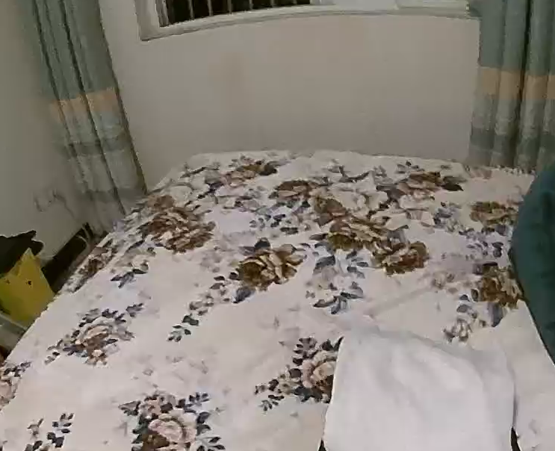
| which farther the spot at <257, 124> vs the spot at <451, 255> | The spot at <257, 124> |
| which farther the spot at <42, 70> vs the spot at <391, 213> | The spot at <42, 70> |
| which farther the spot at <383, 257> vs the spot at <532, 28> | The spot at <532, 28> |
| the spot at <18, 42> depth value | 1.6 m |
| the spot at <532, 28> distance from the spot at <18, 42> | 1.9 m |
